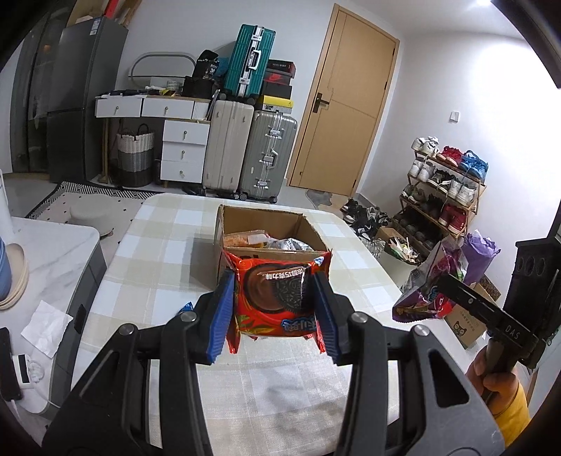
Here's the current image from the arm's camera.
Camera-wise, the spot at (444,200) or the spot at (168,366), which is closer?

spot at (168,366)

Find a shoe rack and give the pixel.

(445,189)

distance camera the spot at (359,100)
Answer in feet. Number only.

9.0

